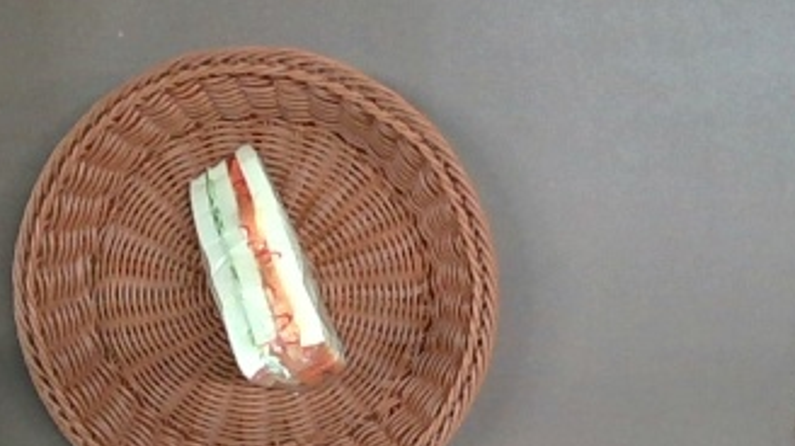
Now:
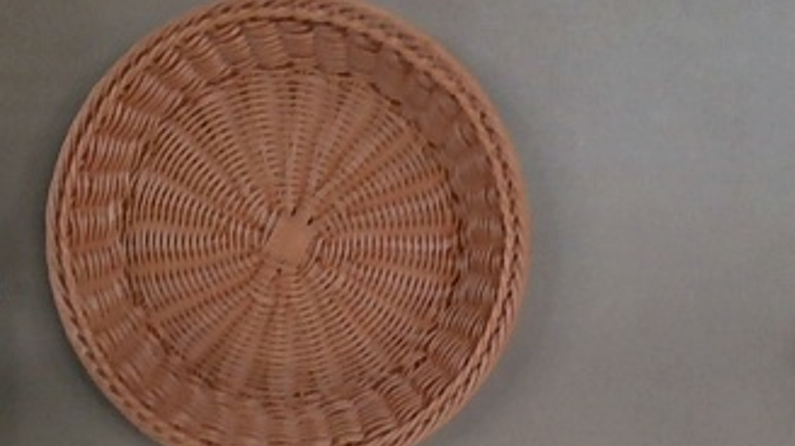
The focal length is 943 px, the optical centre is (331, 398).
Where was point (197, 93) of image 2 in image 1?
[161, 147]
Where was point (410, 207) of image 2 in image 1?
[379, 254]
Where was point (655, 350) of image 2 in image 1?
[632, 388]
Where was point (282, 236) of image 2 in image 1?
hidden
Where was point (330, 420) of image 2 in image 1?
out of view
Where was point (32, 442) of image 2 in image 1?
out of view
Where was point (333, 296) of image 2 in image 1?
hidden
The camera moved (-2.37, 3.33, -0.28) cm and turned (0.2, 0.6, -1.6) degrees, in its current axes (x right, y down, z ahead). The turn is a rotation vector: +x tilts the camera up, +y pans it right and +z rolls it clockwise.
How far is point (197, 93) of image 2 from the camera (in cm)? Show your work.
In image 1: (161, 147)
Lens distortion: small
With the camera's turn undone = (161, 147) rotated by (-0.2, -0.6, 1.6) degrees = (158, 145)
Disparity in y = 145 - 93 = 52 px
Pixels from centre = 145 - 398 = -253 px
Depth = (focal length * move down - pixels from centre * move ahead) / disparity = (943 * 3.33 - (-253) * (-0.28)) / 52 = (3140.19 - 70.84) / 52 = 3069.35 / 52 = 59.0 cm
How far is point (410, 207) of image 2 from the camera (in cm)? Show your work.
In image 1: (379, 254)
Lens distortion: small
With the camera's turn undone = (379, 254) rotated by (-0.2, -0.6, 1.6) degrees = (373, 259)
Disparity in y = 259 - 207 = 52 px
Pixels from centre = 259 - 398 = -139 px
Depth = (focal length * move down - pixels from centre * move ahead) / disparity = (943 * 3.33 - (-139) * (-0.28)) / 52 = (3140.19 - 38.92) / 52 = 3101.27 / 52 = 59.6 cm
